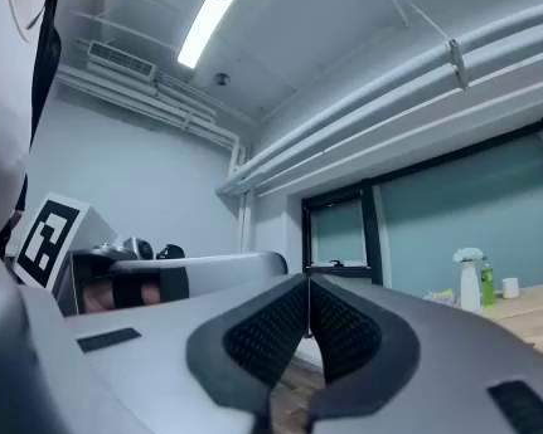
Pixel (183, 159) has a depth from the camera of 250 centimetres.
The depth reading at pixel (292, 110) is 227 centimetres.
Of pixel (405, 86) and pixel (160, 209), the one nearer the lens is pixel (405, 86).
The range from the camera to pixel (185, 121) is 227 centimetres.
